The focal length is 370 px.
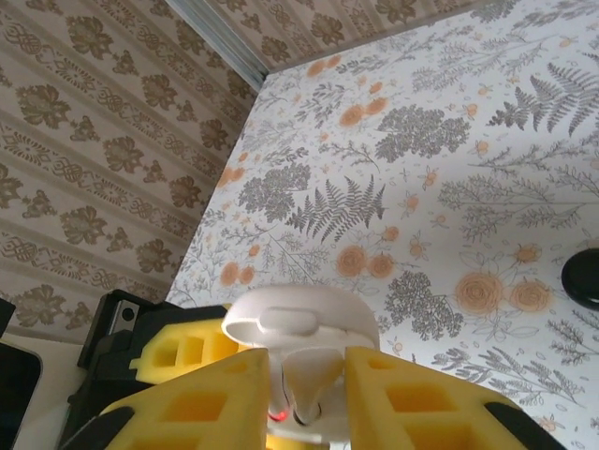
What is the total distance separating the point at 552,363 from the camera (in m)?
0.28

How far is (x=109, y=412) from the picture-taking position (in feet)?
0.20

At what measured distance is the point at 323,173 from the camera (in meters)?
0.54

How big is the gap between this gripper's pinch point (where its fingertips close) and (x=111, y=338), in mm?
93

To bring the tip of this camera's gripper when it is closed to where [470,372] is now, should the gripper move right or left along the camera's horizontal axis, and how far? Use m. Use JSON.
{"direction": "right", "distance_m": 0.143}

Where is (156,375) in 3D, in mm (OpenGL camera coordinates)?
(-51, -52, -126)

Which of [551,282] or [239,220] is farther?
[239,220]

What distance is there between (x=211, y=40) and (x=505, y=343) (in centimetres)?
75.4

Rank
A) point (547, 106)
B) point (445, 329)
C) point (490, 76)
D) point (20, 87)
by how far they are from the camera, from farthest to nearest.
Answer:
point (20, 87) > point (490, 76) > point (547, 106) > point (445, 329)

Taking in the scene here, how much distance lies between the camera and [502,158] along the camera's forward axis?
0.38m

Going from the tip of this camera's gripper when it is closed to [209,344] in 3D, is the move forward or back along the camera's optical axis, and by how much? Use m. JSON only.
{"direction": "forward", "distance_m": 0.034}

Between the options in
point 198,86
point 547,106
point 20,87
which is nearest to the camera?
point 547,106

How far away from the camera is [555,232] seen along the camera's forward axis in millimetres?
318

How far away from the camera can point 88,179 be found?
0.61 meters

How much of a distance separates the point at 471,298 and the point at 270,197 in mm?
347

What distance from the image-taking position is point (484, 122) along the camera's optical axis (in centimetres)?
41.0

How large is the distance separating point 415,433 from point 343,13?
0.70m

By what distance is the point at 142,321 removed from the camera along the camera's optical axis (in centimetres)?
14.3

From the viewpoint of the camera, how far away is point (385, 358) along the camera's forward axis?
82mm

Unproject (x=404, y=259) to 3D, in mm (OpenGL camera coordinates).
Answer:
(111, -37, -397)

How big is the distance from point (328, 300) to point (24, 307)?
2.117ft

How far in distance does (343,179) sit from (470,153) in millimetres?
167

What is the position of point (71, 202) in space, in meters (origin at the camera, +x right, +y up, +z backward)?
(-0.381, 0.037, -0.598)

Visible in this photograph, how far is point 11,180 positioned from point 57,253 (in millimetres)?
128

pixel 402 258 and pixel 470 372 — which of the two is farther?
pixel 402 258

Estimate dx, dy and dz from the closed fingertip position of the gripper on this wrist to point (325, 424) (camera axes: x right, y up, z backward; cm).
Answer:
(0.5, -1.6, -0.1)

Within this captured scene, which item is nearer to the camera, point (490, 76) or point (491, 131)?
point (491, 131)
